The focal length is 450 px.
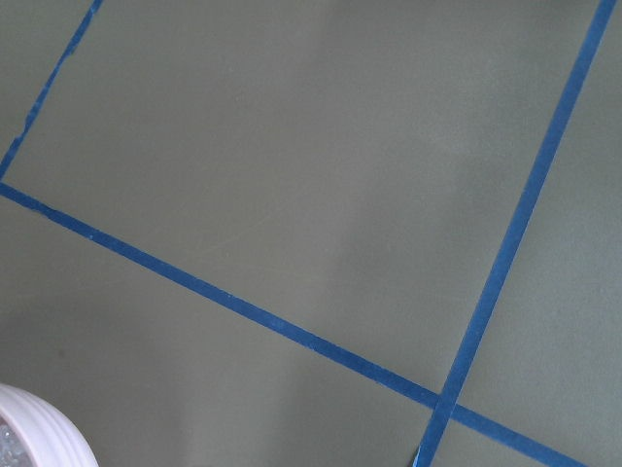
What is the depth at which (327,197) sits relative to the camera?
1.062 feet

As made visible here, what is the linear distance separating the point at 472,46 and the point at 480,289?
0.18m

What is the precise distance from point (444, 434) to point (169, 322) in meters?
0.20

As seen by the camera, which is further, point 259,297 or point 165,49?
point 165,49

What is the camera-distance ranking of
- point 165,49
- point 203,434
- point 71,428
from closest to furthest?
point 71,428
point 203,434
point 165,49

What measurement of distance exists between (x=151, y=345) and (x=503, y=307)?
0.24 meters

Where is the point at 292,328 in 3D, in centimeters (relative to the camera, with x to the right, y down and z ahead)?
(-1.4, 6.6, 30.8)

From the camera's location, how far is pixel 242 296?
0.32m

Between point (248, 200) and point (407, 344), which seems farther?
point (248, 200)

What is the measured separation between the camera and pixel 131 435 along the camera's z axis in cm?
31.3

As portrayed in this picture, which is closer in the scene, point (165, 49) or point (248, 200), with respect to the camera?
point (248, 200)

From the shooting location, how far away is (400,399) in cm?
28.6

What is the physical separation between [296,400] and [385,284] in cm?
9.7

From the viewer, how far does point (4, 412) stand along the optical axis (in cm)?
23.0

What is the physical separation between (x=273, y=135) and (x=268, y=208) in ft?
0.19

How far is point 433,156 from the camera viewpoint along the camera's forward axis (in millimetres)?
315

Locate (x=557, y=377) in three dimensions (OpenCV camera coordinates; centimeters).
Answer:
(14.8, 8.8, 27.2)

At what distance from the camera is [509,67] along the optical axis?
0.32 metres

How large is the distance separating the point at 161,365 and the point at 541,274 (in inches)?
10.41

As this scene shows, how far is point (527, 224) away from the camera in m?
0.29

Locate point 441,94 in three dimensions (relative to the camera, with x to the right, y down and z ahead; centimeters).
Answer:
(9.3, -9.9, 32.4)

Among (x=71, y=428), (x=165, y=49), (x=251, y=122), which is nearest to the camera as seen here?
(x=71, y=428)

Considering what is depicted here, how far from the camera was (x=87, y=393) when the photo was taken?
1.071 feet
